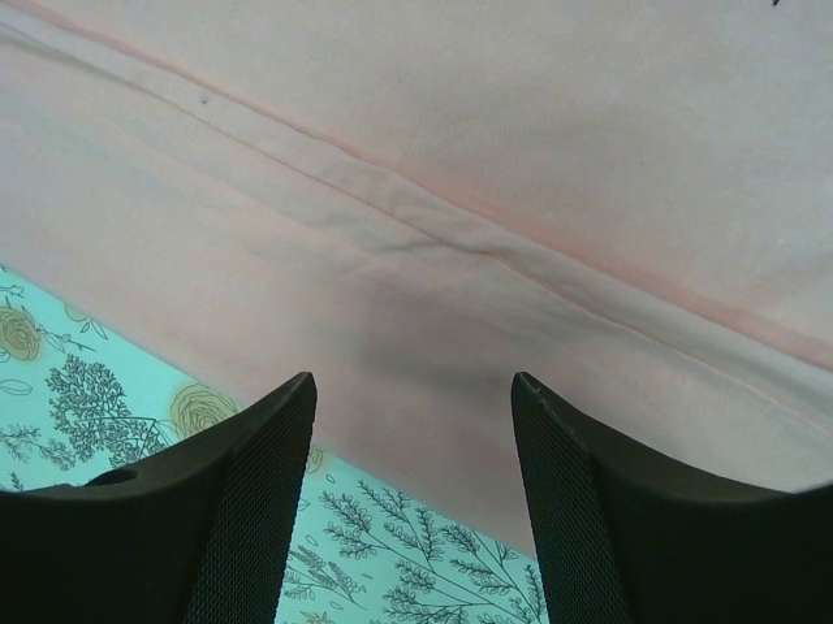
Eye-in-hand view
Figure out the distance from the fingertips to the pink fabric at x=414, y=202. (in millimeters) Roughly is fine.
60 mm

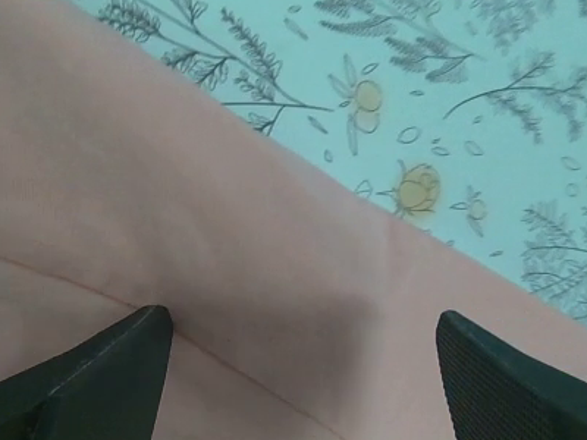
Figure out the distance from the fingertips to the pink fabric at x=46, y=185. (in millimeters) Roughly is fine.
70 mm

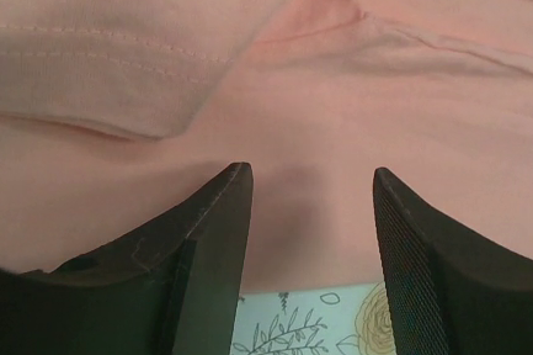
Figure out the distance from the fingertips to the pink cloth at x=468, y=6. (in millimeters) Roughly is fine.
108 mm

